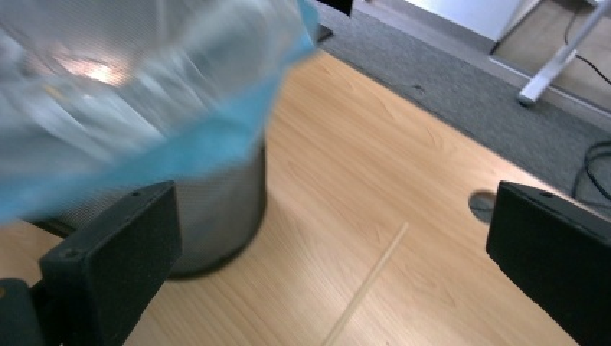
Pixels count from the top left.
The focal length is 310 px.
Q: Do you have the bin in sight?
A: yes
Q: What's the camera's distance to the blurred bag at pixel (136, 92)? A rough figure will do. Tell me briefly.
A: 116 mm.
